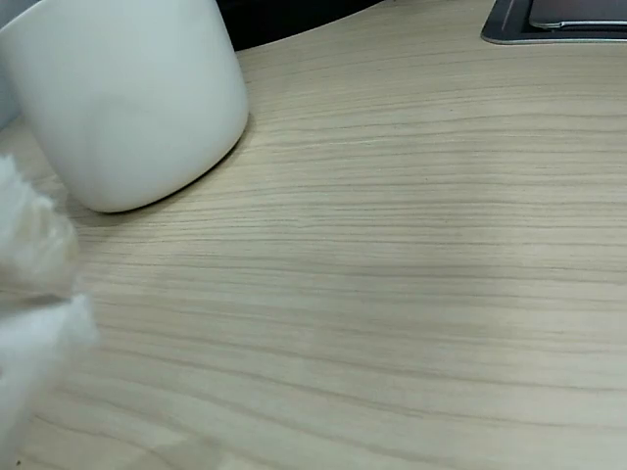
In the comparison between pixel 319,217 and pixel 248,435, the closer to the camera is pixel 248,435.
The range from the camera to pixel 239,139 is 21 cm.
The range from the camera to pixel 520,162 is 15 cm.
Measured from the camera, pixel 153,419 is 11 cm away.
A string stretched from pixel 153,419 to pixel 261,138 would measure 12 cm.
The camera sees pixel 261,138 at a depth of 21 cm.
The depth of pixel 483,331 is 11 cm.
